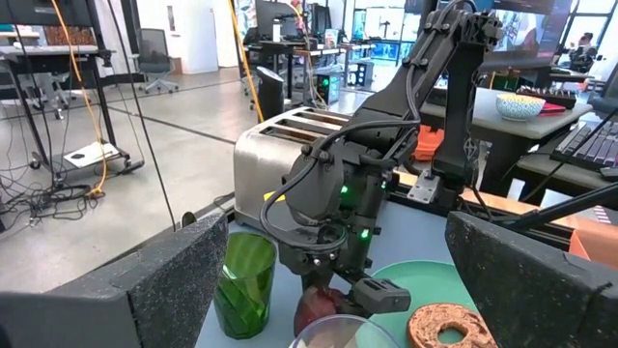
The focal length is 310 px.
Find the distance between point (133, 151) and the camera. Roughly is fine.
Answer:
around 3.3m
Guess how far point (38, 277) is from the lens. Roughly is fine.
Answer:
around 1.7m
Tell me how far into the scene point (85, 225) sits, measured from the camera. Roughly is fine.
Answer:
around 2.1m
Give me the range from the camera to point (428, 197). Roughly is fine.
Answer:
around 0.8m
